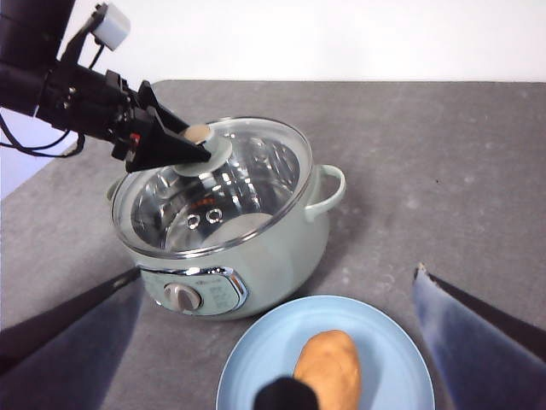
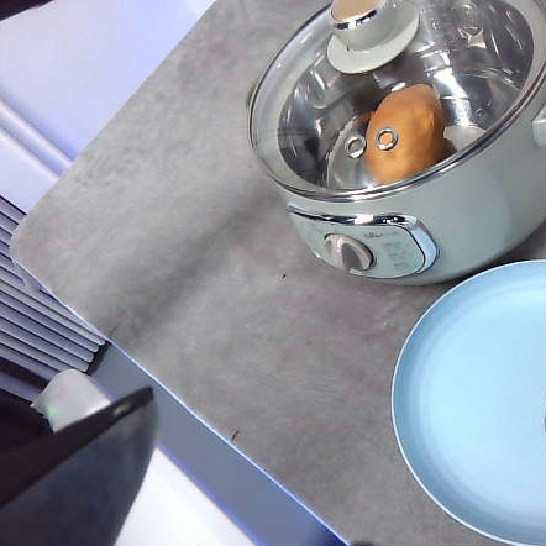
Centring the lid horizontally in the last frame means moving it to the left.
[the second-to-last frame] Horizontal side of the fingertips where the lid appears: left
